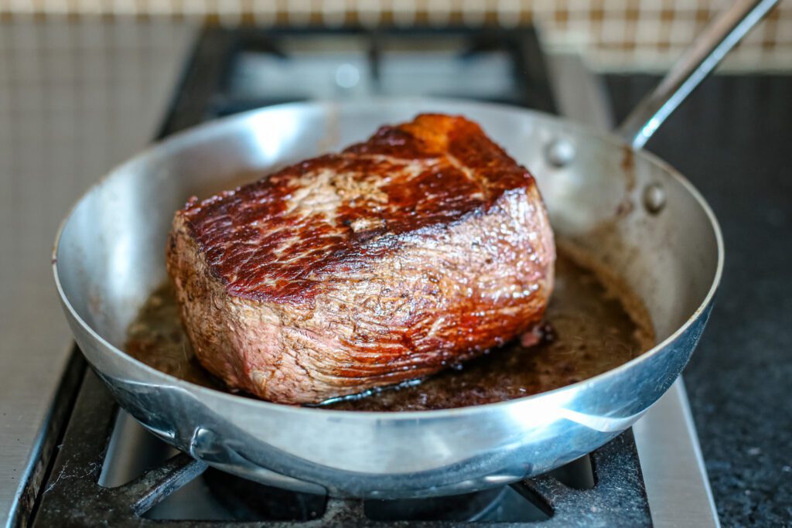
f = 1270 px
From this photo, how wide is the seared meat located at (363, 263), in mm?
The physical width of the seared meat located at (363, 263) comes out to 99 mm.
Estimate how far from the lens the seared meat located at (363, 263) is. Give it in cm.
From the lens, the seared meat located at (363, 263) is about 52.1 cm away.
